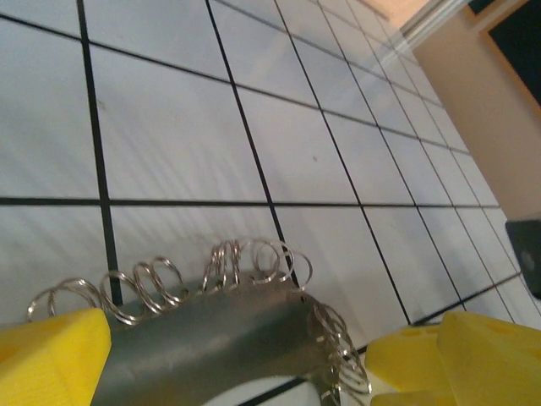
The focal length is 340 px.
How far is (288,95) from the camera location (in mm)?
291

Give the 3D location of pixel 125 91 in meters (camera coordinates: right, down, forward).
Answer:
(-0.080, -0.063, 0.186)

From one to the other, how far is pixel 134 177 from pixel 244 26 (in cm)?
20.4

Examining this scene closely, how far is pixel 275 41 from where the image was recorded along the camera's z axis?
1.054ft

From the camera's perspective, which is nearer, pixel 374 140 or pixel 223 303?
pixel 223 303

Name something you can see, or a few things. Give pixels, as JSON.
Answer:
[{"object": "keyring", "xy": [211, 338]}]

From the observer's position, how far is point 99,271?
0.447ft

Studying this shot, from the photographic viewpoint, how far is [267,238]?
201mm

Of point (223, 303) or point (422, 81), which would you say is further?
point (422, 81)

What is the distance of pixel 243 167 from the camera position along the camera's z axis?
0.22 meters

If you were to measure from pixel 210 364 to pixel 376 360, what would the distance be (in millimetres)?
100

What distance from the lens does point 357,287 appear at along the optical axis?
23.1 cm

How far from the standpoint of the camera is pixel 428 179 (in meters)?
0.40

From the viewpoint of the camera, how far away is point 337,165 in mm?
288

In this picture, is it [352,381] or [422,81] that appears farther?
[422,81]

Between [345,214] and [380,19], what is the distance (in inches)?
20.92

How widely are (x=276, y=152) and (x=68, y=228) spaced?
14.7 centimetres

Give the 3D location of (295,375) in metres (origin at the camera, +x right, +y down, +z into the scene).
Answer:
(0.013, 0.086, 0.168)
